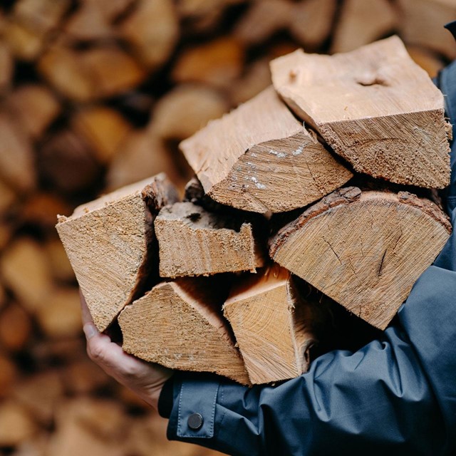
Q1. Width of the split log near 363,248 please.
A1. Approximately 182mm.

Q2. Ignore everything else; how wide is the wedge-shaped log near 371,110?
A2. 124mm

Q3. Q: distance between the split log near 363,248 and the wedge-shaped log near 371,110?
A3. Roughly 140mm in a straight line.

